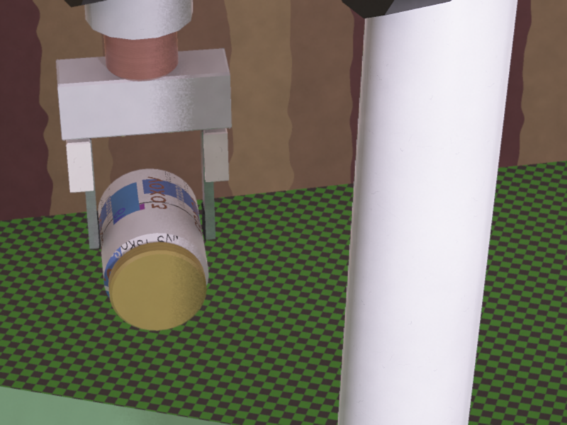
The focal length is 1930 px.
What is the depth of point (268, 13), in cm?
338.9
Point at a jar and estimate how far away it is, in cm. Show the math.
Location: (152, 249)
Opposite edges: (101, 254), (203, 245)
Span in the image = √((203 - 101)² + (254 - 245)²) = 102 px
Physical span ≈ 7.6 cm
Distance from the camera = focal length · physical span / span in the image = 1930 · 7.6 / 102 = 143.8 cm
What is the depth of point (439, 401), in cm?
107.4
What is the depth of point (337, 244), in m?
3.399
